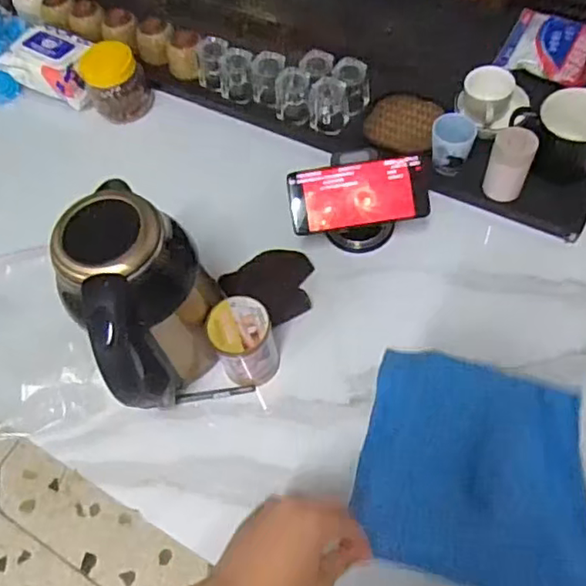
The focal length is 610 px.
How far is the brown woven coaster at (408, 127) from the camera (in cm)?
86.3
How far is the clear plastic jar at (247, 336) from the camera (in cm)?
68.3
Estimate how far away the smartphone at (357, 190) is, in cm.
72.9
